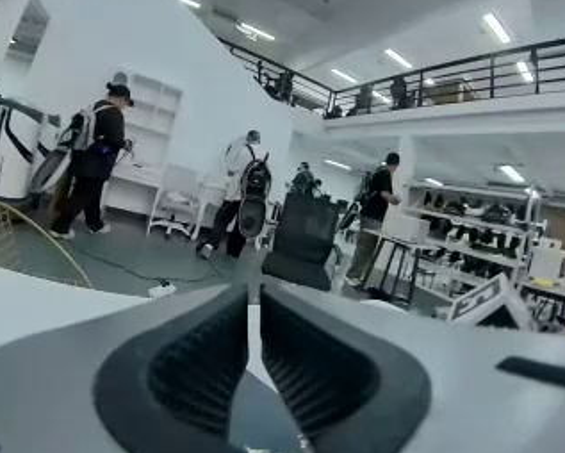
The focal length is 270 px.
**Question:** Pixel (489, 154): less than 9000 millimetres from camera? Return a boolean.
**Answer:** True

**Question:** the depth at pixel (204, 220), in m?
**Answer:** Approximately 3.725 metres.

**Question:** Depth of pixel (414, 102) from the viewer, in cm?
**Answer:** Approximately 480.1 centimetres.

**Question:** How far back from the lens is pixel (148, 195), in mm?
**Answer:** Approximately 3392 millimetres.

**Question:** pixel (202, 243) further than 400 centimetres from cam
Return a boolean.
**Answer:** False

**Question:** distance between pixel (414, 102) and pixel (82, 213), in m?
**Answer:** Approximately 5.940 metres.

